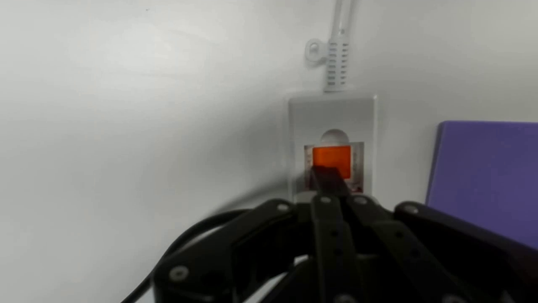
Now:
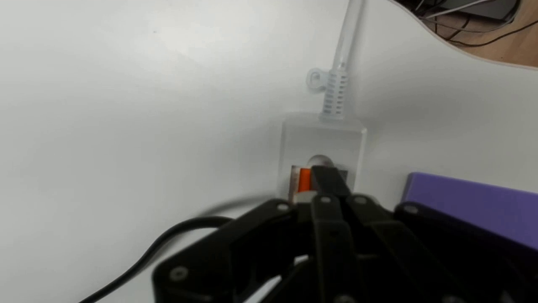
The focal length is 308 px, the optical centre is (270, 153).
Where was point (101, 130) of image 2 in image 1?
[98, 133]
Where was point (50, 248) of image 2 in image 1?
[57, 278]
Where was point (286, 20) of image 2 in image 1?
out of view
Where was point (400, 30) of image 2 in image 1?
out of view
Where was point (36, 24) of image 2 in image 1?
[5, 22]
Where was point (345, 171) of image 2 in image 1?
moved
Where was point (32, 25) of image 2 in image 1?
out of view
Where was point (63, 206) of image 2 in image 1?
[65, 227]
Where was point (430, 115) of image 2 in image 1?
[450, 63]
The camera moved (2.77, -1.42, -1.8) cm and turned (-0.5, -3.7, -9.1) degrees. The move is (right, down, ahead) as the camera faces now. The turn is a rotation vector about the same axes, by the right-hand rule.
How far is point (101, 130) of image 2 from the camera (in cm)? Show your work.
Match in image 1: (98, 133)
Lens distortion: small
Corrected for the turn = (98, 133) rotated by (0.5, 3.7, 9.1) degrees = (128, 106)
Shift in x = 128 - 101 = 27 px
Pixels from centre = 128 - 270 = -142 px
Depth = (focal length * move right - pixels from centre * move ahead) / shift = (308 * 2.77 - (-142) * (-1.8)) / 27 = (853.16 - 255.6) / 27 = 597.56 / 27 = 22.1 cm
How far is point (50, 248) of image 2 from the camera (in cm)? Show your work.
Match in image 1: (57, 278)
Lens distortion: small
Corrected for the turn = (57, 278) rotated by (0.5, 3.7, 9.1) degrees = (70, 238)
Shift in x = 70 - 50 = 20 px
Pixels from centre = 70 - 270 = -200 px
Depth = (focal length * move right - pixels from centre * move ahead) / shift = (308 * 2.77 - (-200) * (-1.8)) / 20 = (853.16 - 360) / 20 = 493.16 / 20 = 24.7 cm
